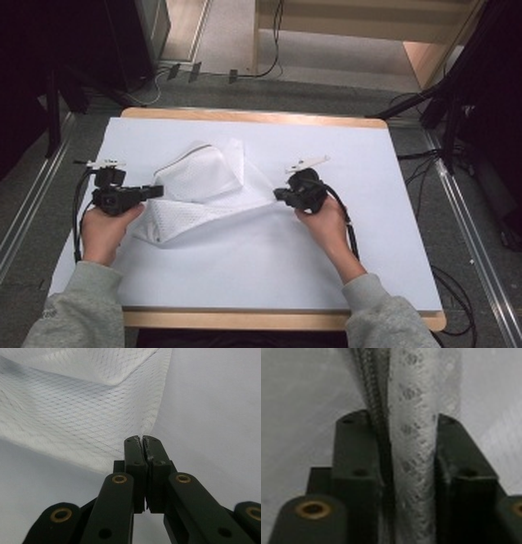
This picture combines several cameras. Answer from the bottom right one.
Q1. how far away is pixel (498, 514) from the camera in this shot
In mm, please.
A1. 76 mm

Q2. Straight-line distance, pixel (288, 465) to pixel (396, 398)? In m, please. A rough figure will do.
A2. 0.08 m

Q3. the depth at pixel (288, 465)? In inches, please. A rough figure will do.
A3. 6 in

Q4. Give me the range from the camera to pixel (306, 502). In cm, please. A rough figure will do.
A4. 7 cm

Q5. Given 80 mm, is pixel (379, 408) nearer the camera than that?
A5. no

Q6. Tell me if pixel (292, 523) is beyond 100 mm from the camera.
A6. no

